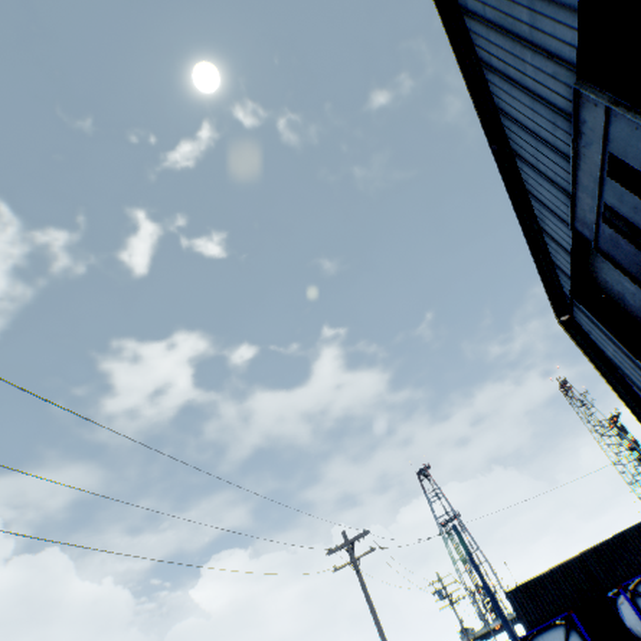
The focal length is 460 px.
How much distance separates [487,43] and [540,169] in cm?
378

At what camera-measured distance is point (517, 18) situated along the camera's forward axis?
1126cm

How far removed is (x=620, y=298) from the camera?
14.5 meters

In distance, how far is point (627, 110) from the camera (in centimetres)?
921

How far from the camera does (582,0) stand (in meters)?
9.01

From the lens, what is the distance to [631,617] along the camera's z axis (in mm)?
19814

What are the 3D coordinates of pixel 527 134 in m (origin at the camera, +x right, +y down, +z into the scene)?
(6.12, -5.36, 13.58)

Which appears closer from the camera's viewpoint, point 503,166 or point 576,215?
point 576,215

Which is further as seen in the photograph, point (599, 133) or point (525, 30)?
point (525, 30)

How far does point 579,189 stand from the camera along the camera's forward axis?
12.2m

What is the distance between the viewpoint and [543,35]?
10.7 m

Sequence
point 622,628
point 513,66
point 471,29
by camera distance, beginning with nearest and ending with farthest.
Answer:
point 513,66 < point 471,29 < point 622,628

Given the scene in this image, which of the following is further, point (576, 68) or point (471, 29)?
point (471, 29)

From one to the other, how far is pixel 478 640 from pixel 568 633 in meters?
62.1

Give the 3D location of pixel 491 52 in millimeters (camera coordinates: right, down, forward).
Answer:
(4825, -7377, 13127)

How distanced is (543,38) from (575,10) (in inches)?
53.4

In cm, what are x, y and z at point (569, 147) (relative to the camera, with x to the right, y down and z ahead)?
(650, -442, 1195)

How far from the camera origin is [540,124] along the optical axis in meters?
12.7

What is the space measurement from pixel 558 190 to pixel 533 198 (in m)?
1.73

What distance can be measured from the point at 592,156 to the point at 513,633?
17633mm

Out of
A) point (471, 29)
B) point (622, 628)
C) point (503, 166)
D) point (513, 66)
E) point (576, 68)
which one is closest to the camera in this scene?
point (576, 68)

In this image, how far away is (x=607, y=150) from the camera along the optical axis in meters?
10.4

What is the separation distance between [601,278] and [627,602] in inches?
628
